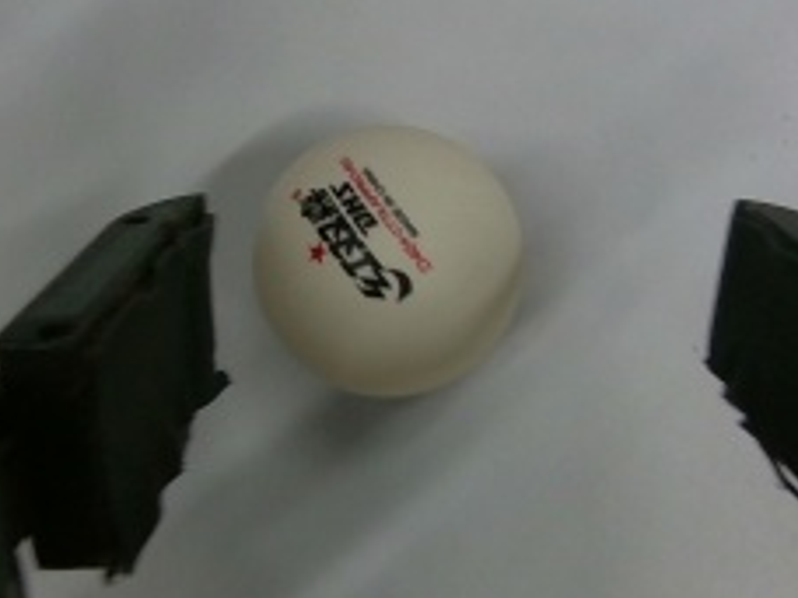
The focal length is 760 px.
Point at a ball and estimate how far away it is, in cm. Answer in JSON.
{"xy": [386, 246], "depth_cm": 9.3}
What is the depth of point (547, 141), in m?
0.134
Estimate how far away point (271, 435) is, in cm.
13.1
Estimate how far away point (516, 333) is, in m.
0.134
